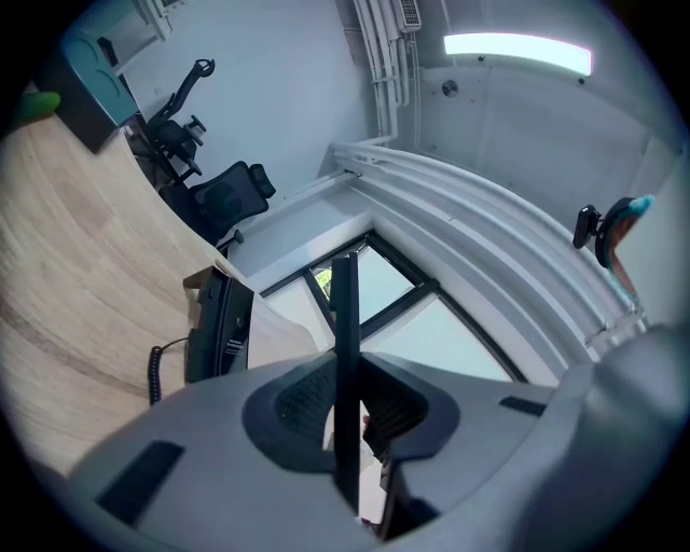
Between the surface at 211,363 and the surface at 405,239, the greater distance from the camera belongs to the surface at 405,239.
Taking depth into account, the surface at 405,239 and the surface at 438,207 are 37.2 centimeters apart.
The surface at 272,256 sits 145.3 centimeters from the camera.
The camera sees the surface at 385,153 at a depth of 116.5 centimeters.
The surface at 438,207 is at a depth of 102.1 centimeters.
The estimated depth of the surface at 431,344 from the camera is 103.3 centimeters.
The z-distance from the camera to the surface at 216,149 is 119.1 centimeters.
